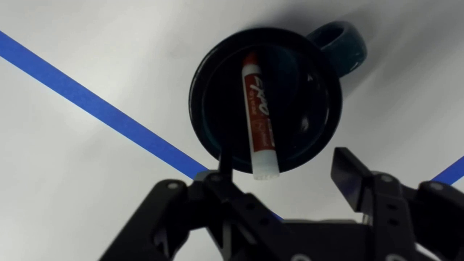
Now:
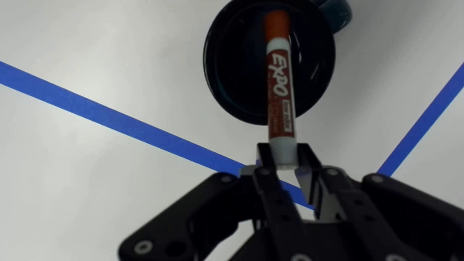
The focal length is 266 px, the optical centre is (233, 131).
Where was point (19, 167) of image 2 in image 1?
out of view
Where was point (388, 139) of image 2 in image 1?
hidden
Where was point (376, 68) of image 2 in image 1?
[396, 118]
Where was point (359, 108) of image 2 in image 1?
[367, 155]
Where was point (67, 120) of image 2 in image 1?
[56, 102]
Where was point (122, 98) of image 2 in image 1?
[117, 91]
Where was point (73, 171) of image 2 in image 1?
[53, 153]
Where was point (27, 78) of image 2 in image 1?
[20, 50]
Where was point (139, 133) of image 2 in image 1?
[128, 131]
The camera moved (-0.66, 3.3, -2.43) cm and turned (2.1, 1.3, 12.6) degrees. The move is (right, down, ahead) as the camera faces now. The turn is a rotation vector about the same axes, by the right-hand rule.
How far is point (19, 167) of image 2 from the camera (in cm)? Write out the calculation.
In image 1: out of view, so can't triangulate
Depth ≈ 31.1 cm
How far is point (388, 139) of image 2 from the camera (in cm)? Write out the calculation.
In image 1: hidden, so can't triangulate
Depth ≈ 34.4 cm
